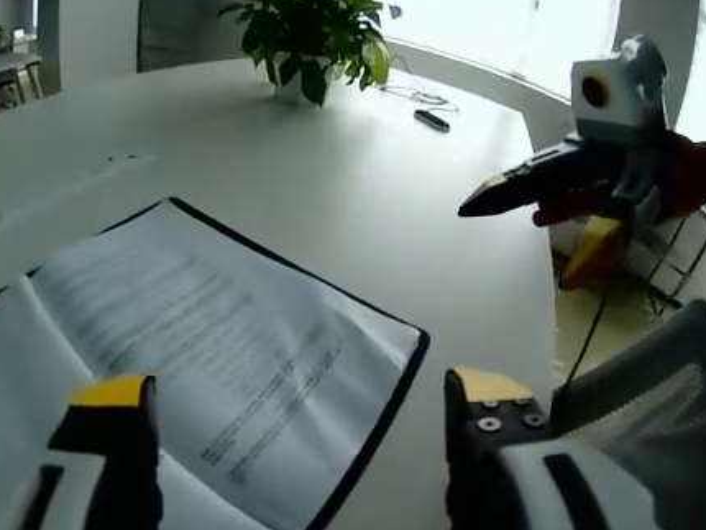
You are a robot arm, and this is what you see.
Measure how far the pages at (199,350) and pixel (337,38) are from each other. roughly 60.7 cm
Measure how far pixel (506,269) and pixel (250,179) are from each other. roughly 34.3 cm
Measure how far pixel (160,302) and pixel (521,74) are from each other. roughly 241.6 cm
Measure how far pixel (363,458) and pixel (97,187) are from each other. roughly 41.4 cm
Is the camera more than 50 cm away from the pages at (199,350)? no
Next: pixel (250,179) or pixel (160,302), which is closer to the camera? pixel (160,302)
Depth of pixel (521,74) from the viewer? roughly 184.9 cm
